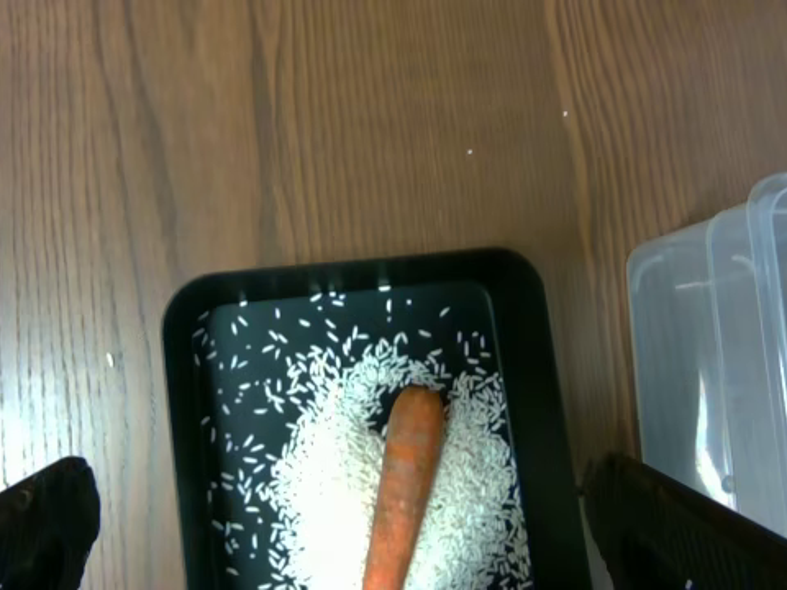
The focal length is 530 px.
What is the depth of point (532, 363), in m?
0.278
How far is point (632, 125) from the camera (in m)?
0.342
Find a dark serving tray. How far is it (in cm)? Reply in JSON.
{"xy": [482, 281], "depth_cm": 30.0}
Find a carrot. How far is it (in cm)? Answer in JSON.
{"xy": [412, 440], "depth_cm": 26.0}
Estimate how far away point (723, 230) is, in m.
0.253
